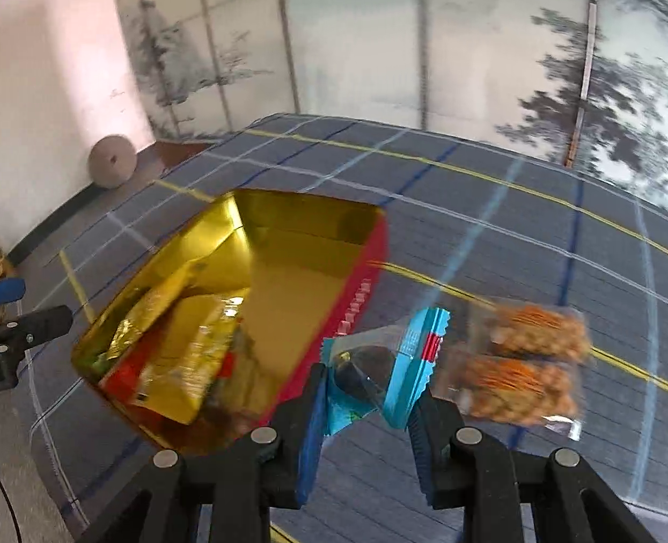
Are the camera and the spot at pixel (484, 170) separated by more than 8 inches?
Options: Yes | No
Yes
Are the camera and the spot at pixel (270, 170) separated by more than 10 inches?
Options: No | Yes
Yes
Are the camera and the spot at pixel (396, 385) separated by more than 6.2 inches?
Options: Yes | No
No
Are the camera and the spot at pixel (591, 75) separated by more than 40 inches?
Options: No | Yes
No
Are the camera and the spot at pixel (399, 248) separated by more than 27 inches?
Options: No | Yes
No
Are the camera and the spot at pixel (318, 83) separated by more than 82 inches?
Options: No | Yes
No
